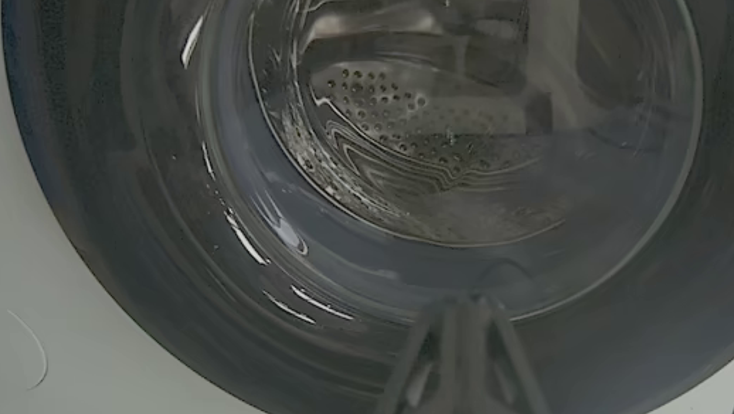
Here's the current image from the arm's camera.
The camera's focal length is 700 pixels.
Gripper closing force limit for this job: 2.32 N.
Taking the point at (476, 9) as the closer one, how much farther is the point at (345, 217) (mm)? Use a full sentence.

Compared with the point at (476, 9), the point at (345, 217) is farther from the lens by 94 millimetres.

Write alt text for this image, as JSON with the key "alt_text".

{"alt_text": "Close view of a round glass door on a pale laundry machine, with a perforated metal drum visible through the glass and a gripper at the bottom edge."}

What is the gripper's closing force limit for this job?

The closing force limit is 2.32 N.

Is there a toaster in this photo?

No, there is no toaster in view.

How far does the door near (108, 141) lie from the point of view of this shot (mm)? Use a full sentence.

The estimated depth of the door near (108, 141) from the camera is 455 millimetres.

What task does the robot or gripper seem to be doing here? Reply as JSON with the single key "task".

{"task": "working at the front of a laundry machine with a round glass door, possibly to open it or to load or unload it"}

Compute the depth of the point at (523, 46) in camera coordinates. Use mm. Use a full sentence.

Measured from the camera, the point at (523, 46) is 440 millimetres away.

